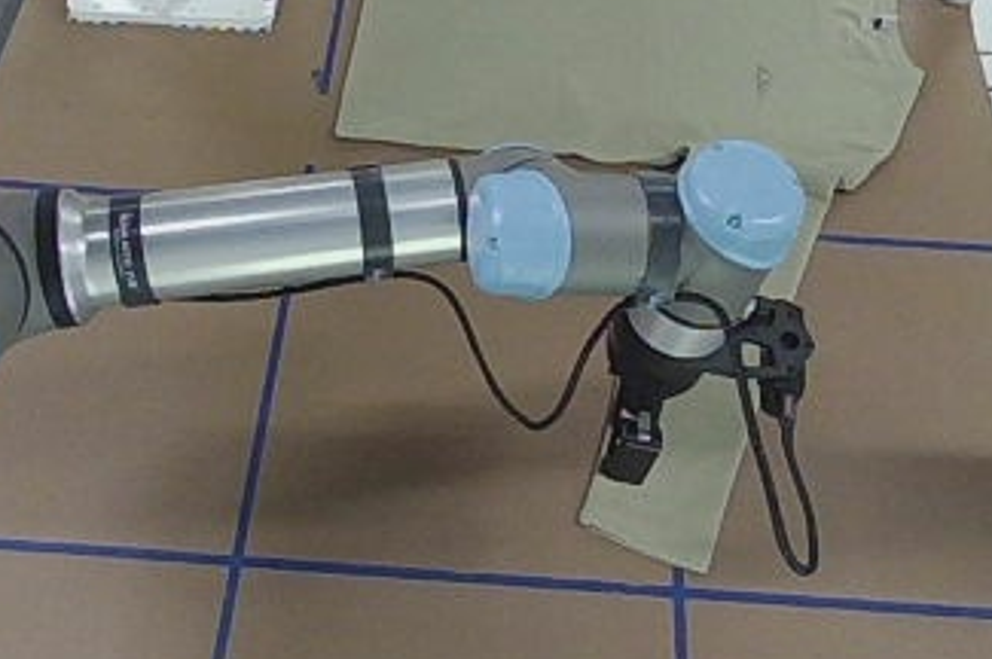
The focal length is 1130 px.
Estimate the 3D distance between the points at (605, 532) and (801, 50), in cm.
68.3
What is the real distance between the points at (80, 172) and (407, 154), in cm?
37.0
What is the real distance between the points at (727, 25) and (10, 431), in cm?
95.6
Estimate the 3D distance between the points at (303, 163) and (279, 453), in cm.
36.0
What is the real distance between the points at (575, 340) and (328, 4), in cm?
57.2
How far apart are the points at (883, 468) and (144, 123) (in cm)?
88.6
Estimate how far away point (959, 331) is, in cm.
116.2
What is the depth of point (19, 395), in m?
1.117
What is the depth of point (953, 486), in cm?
106.4
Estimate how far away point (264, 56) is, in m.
1.386
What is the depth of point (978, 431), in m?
1.098
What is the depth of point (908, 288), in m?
1.194
